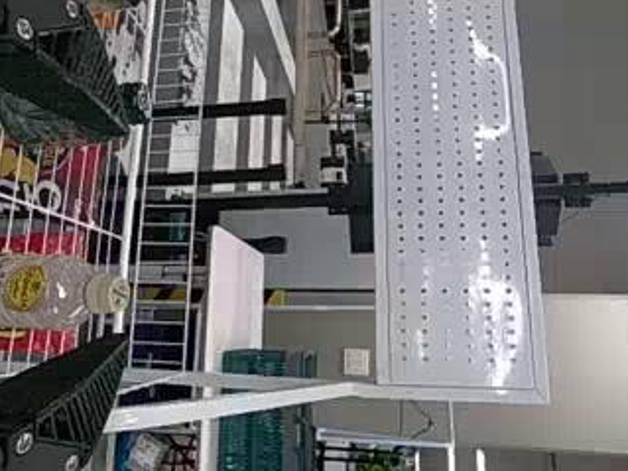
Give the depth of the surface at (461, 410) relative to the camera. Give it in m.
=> I'd say 2.011 meters.
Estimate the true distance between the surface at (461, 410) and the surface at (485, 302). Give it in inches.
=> The distance is about 68.9 inches.
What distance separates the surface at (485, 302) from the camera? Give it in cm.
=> It's 50.0 centimeters away.
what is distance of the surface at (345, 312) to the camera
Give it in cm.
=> I'd estimate 216.0 centimeters.
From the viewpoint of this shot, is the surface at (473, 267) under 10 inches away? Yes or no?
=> no
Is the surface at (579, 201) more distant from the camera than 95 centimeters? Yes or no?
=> yes
